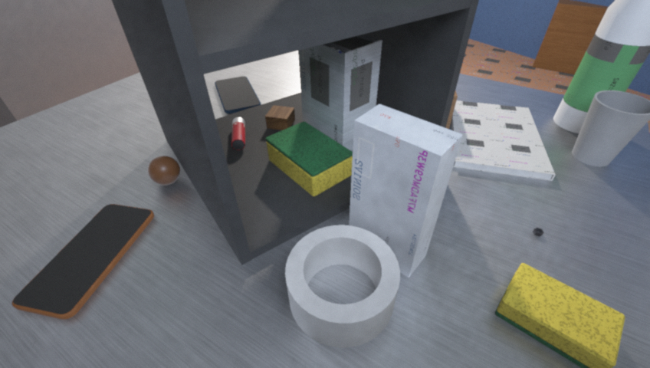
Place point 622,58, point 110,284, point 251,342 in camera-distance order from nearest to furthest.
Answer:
point 251,342 → point 110,284 → point 622,58

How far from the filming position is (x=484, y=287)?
0.358 metres

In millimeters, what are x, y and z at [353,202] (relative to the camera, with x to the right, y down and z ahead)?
(31, 20, 363)

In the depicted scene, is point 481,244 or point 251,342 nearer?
point 251,342

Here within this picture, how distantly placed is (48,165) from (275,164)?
0.370 metres

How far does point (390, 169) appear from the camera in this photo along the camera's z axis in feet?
0.988

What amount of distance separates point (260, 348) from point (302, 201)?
188 mm

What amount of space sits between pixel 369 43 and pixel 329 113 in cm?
10.7

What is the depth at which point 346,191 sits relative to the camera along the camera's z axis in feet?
1.497

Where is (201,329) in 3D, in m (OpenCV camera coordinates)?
(-0.121, 0.143, 0.328)

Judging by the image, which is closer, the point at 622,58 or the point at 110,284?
the point at 110,284

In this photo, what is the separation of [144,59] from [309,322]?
0.346 m

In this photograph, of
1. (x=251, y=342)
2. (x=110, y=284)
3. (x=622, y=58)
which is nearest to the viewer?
(x=251, y=342)

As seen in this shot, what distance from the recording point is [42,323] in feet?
1.097

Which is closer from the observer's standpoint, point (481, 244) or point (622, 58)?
point (481, 244)

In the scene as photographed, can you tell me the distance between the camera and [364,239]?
348mm

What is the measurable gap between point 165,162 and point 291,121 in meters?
0.217

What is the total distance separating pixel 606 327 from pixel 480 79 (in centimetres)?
59.2

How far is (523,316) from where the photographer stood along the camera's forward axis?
0.309 meters

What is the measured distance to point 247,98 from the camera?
2.225ft

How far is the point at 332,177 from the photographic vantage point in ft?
1.480

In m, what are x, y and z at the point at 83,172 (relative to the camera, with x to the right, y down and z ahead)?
(-0.376, -0.018, 0.517)

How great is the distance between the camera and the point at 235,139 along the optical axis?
51.9cm
